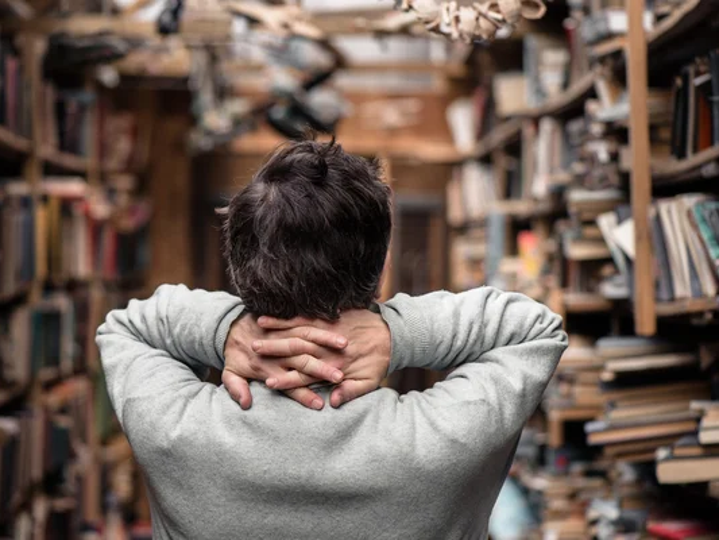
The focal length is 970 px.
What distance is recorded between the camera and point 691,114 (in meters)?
2.21

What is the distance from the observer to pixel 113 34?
3.50 m

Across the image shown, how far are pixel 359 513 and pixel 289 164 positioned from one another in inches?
16.1

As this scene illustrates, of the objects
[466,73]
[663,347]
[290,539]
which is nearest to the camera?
[290,539]

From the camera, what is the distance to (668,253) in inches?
84.6

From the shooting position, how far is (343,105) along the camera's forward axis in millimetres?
4792

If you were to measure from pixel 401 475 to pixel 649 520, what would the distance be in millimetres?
1465

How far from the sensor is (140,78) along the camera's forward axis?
5359mm

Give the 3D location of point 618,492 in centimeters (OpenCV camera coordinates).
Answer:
(72, 62, 270)

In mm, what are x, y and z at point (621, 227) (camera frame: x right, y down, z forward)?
(665, -108, 2462)

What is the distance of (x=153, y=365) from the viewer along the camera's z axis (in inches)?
46.3

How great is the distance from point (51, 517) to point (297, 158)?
3.19 meters

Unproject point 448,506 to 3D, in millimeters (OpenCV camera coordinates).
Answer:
(103, 273, 1114)

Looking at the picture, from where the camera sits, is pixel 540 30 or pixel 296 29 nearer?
pixel 296 29

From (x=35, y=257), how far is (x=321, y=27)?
54.1 inches

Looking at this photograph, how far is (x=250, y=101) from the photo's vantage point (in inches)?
233

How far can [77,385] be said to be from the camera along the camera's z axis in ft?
14.3

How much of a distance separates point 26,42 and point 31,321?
106 centimetres

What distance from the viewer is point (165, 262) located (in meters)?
6.18

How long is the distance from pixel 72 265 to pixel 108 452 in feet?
3.78

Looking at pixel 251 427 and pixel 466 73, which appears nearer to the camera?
pixel 251 427

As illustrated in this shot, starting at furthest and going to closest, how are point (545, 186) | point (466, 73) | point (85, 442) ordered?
point (466, 73) → point (85, 442) → point (545, 186)

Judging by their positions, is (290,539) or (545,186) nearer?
(290,539)
